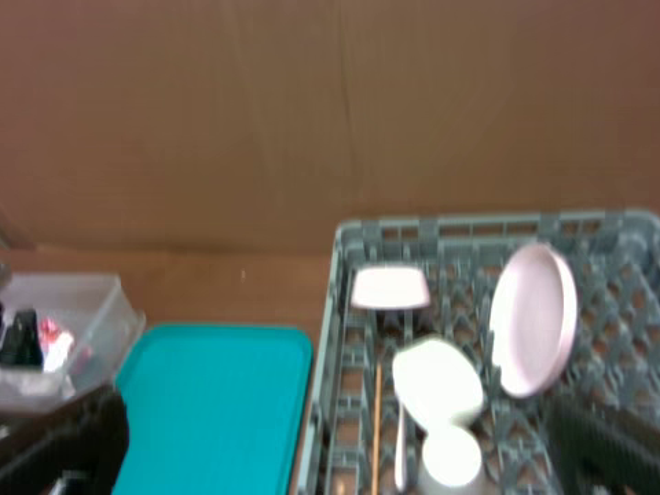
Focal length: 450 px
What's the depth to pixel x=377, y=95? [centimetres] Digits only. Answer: 62.7
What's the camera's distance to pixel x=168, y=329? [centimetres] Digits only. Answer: 75.1
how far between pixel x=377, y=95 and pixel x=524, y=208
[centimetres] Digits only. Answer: 30.1
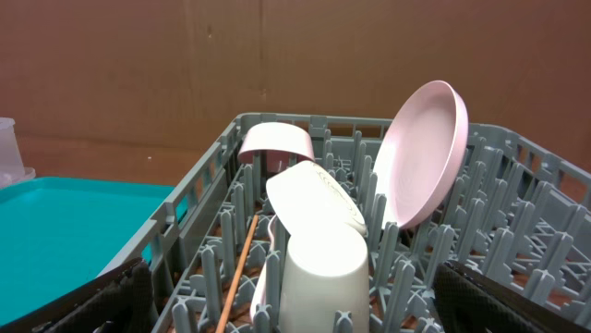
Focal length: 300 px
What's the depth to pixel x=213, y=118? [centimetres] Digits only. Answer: 63.0
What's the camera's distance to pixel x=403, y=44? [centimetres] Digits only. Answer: 52.5
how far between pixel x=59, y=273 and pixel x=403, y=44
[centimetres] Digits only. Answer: 59.6
